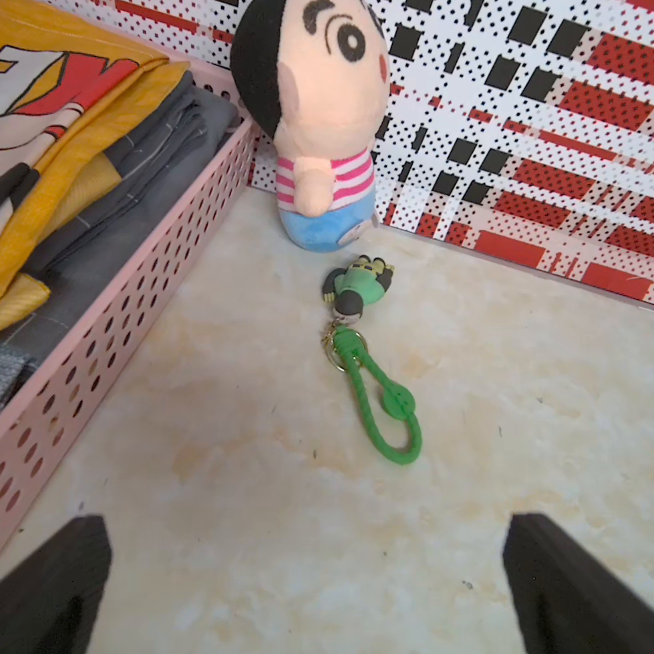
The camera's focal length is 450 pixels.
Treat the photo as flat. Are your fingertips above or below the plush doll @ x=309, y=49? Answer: Below
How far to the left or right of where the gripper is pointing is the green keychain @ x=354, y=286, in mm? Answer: Right: 36 mm
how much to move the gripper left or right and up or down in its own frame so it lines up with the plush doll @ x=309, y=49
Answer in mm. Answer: Right: 2 mm, then up: 83 mm
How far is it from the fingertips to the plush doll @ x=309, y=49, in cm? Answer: 24.1 cm
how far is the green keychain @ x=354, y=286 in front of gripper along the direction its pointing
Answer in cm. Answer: 23.0 cm
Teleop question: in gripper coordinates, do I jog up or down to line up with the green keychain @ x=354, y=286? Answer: Down
